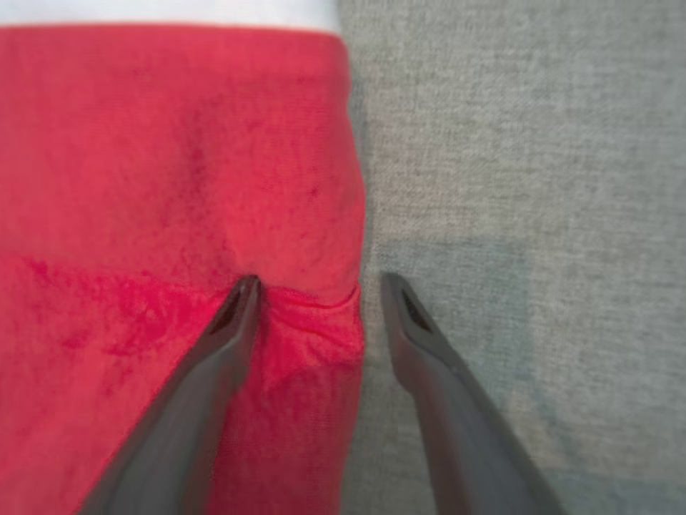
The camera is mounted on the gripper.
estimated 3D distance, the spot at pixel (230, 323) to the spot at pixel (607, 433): 9.4cm
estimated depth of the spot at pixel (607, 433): 8.8cm
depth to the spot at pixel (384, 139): 9.7cm
